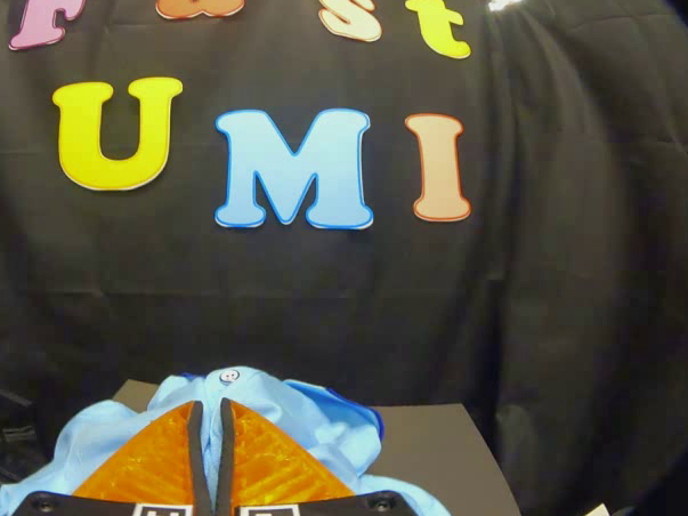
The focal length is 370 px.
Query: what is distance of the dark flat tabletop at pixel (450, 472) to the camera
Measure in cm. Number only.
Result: 28.4
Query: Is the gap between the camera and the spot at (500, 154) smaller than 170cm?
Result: yes
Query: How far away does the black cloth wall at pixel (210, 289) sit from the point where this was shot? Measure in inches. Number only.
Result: 32.2
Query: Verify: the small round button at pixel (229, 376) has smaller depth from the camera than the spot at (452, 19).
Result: yes
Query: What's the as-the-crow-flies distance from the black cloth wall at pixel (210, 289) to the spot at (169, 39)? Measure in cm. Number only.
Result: 72.0
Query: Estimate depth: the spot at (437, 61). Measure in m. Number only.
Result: 0.847
